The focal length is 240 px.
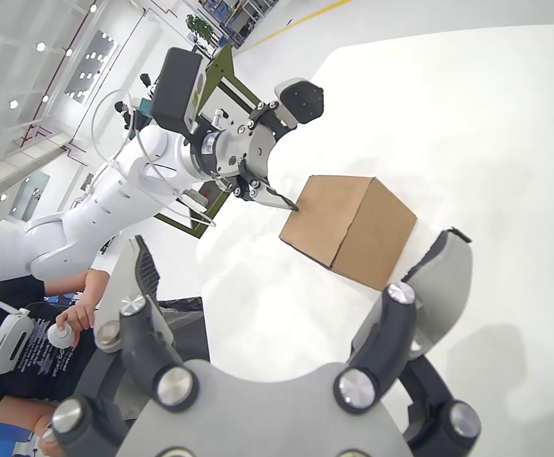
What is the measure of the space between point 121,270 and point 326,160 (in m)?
0.341

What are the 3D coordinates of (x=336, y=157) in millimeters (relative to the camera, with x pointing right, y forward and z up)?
(87, 367, 108)

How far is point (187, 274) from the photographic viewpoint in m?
2.082

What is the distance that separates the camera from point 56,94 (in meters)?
4.538

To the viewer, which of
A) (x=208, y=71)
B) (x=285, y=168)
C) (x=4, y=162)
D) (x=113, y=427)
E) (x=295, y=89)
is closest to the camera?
(x=113, y=427)

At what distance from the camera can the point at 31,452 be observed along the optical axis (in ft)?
9.418

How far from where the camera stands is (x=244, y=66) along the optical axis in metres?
4.352

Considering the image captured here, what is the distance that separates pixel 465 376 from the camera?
164 millimetres

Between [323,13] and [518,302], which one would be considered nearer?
[518,302]

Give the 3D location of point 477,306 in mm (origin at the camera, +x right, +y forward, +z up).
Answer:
(150, 176, -59)

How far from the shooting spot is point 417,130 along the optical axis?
27.6 centimetres

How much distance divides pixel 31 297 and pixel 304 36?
323.7cm

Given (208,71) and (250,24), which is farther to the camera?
(250,24)

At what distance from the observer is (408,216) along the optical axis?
0.229m

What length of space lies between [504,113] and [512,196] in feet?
0.290

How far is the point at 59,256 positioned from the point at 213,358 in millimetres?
309

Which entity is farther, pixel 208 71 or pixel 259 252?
pixel 208 71

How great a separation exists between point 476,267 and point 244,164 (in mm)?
234

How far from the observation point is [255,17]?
4668 millimetres

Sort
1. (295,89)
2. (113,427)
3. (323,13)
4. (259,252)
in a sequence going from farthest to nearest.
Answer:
1. (323,13)
2. (259,252)
3. (295,89)
4. (113,427)

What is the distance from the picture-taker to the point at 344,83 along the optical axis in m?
0.433

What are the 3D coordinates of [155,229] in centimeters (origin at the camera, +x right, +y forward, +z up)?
(-188.1, 362.3, -2.0)

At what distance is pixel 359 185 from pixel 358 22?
7.753 feet
